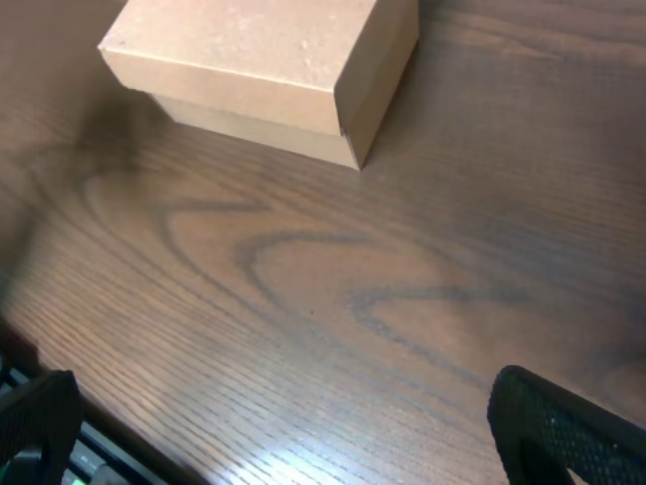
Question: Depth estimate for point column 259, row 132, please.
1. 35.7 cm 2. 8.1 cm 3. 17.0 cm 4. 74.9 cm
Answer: 1. 35.7 cm

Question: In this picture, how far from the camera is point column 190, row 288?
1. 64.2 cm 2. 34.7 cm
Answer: 2. 34.7 cm

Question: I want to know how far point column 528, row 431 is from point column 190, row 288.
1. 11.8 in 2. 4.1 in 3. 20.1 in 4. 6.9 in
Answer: 1. 11.8 in

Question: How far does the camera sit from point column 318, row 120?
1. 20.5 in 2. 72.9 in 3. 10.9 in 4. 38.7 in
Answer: 3. 10.9 in

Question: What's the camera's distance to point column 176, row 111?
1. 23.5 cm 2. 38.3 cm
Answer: 2. 38.3 cm

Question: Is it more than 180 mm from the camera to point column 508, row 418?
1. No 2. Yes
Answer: 1. No

